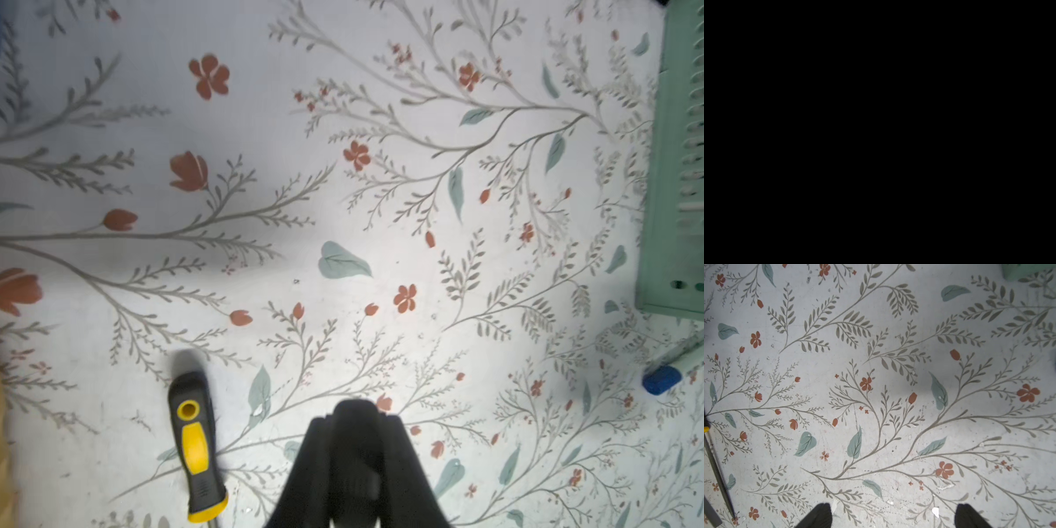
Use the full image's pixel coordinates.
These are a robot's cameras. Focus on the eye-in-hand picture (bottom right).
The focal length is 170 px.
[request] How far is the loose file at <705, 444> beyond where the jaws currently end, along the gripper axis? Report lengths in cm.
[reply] The loose file at <705, 444> is 12.4 centimeters ahead.
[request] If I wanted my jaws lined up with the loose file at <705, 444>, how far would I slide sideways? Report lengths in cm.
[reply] From here, 25.3 centimeters to the left.
